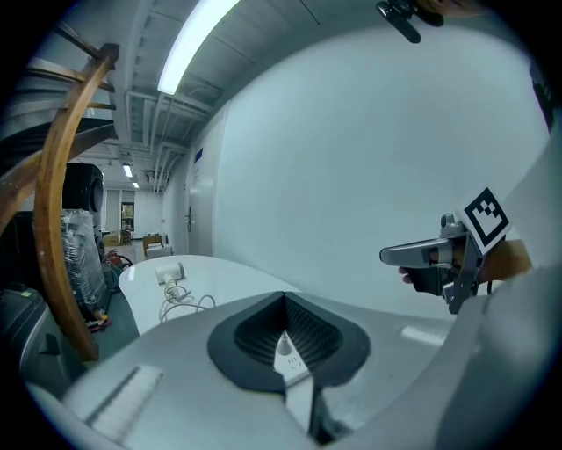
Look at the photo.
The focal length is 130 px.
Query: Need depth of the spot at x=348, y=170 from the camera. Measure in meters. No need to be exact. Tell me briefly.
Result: Close to 0.39 m.
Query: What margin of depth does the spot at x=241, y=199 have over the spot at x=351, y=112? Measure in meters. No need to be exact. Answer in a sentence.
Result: It's 0.38 m deeper.
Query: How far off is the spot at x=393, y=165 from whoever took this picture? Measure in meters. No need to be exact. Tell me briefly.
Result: 0.30 m from the camera.
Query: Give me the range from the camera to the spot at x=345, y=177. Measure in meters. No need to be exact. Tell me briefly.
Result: Maybe 0.40 m.
